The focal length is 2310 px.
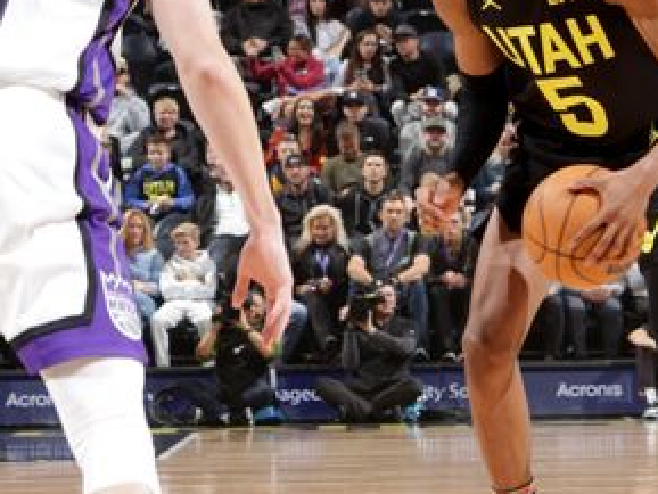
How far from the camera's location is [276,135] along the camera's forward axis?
16423mm

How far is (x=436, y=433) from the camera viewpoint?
13.3 metres

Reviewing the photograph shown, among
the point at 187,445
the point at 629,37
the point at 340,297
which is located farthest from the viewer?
the point at 340,297

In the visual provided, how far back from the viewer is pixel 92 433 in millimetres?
3861

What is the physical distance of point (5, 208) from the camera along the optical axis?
382 cm

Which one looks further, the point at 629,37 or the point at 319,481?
the point at 319,481

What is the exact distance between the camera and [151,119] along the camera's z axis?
16.8 meters

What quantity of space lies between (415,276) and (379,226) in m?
0.71

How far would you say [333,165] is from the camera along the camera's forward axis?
16074 mm

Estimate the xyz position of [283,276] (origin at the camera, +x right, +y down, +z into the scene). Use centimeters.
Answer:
(-8, 5, 392)

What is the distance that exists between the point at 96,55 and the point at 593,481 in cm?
607

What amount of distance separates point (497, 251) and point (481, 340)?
0.21m

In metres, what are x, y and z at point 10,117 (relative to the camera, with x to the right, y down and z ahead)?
(-0.53, -0.22, 3.87)

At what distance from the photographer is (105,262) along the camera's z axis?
3.89m

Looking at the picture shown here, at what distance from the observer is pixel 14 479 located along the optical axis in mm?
10207

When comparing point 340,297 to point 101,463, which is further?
point 340,297

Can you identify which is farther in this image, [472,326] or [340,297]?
[340,297]

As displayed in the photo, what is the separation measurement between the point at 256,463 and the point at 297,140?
561 cm

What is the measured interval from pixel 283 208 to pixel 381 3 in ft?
8.18

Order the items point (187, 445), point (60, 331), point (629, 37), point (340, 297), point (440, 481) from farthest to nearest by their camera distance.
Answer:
point (340, 297), point (187, 445), point (440, 481), point (629, 37), point (60, 331)

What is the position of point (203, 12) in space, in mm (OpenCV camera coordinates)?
(-216, -404, 3979)

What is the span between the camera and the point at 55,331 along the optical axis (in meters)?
3.81

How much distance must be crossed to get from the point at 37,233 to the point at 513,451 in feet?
6.28
